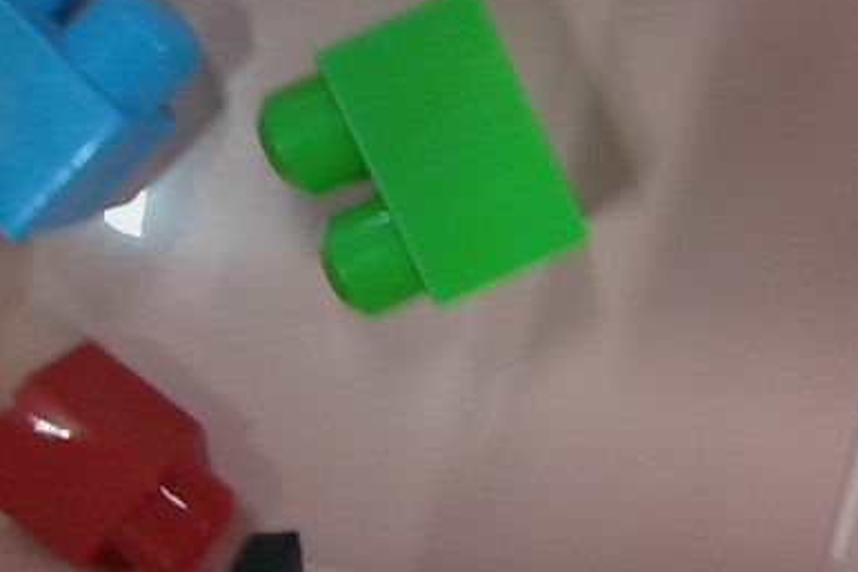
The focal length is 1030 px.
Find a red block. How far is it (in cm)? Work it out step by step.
Position in the image: (90, 459)
Edge pixels: (14, 401), (208, 547)
Apparent size = √((208 - 14)² + (547 - 401)²) = 243 px
True size ≈ 5.7 cm
Depth = focal length × true size / apparent size = 1030 × 5.7 / 243 = 24.2 cm
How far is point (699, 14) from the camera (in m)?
0.26
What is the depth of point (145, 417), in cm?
25.0
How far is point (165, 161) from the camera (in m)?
0.26
